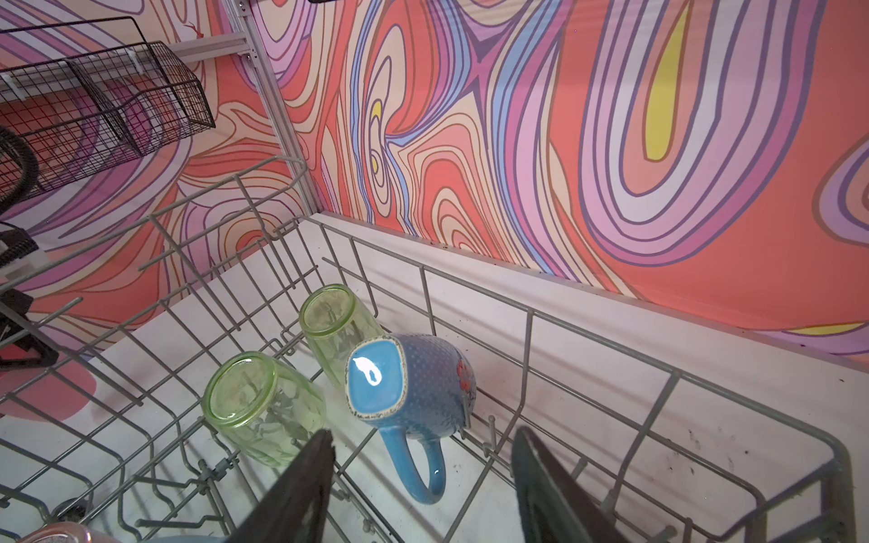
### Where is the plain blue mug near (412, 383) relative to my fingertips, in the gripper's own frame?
0.1 cm to the left; 6.2 cm down; 8.3 cm forward

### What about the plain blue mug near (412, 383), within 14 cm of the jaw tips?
yes

